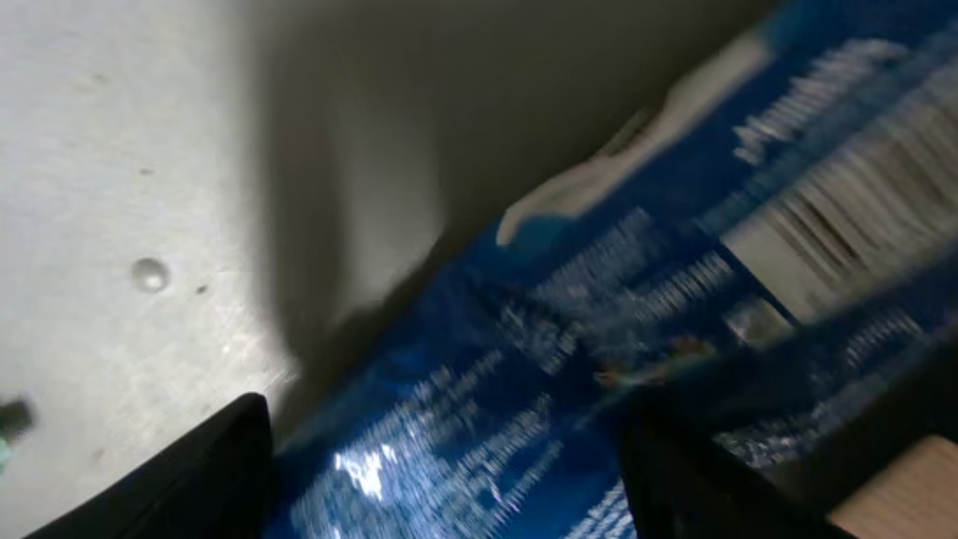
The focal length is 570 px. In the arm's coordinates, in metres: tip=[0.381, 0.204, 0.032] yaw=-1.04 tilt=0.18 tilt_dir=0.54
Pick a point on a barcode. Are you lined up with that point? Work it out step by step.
Barcode: at (897, 197)
Spot straight below the gripper: (438, 425)
Offset right in the picture ≈ 0.062 m
Offset up in the picture ≈ 0.042 m
Picture right, in the arm's axes = (cos(yaw), sin(yaw)) = (cos(-1.04), sin(-1.04)) = (0.506, -0.862)
Picture up, in the arm's axes = (-sin(yaw), cos(yaw)) = (0.862, 0.506)
Move = offset right · picture right + offset up · picture up = 0.062 · (0.506, -0.862) + 0.042 · (0.862, 0.506) = (0.068, -0.032) m
New position = tip + move = (0.381, 0.204) + (0.068, -0.032) = (0.449, 0.172) m
Distance to move = √(0.068² + (-0.032)²) = 0.075 m
Lined up (within 0.02 m)? 0.075 ≥ 0.02, so no
